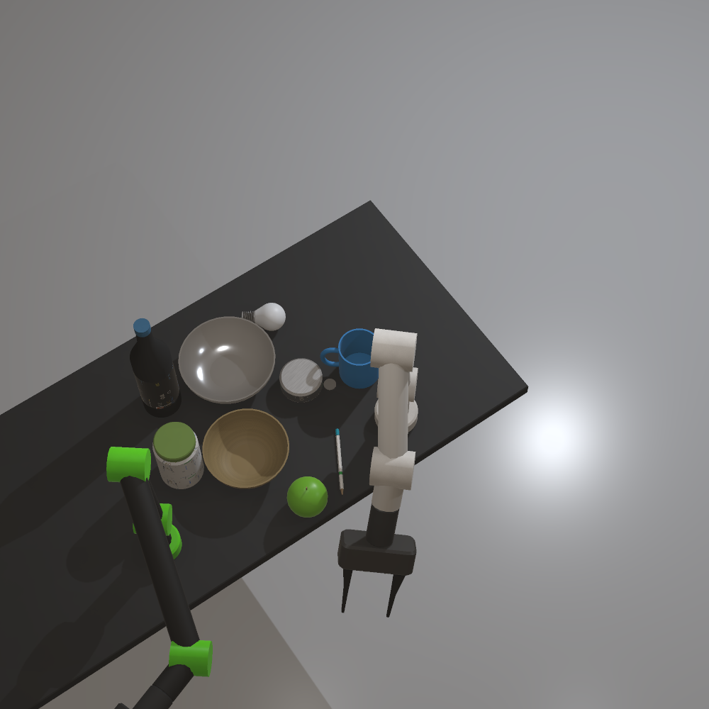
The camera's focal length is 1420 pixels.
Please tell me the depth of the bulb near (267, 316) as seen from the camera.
roughly 2.85 metres
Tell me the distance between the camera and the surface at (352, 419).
roughly 2.79 metres
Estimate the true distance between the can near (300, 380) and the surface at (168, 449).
roughly 0.32 metres
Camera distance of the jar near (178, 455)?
roughly 2.61 metres
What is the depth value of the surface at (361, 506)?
roughly 3.47 metres
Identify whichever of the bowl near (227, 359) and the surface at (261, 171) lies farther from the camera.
the surface at (261, 171)
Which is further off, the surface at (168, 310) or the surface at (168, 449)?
the surface at (168, 310)
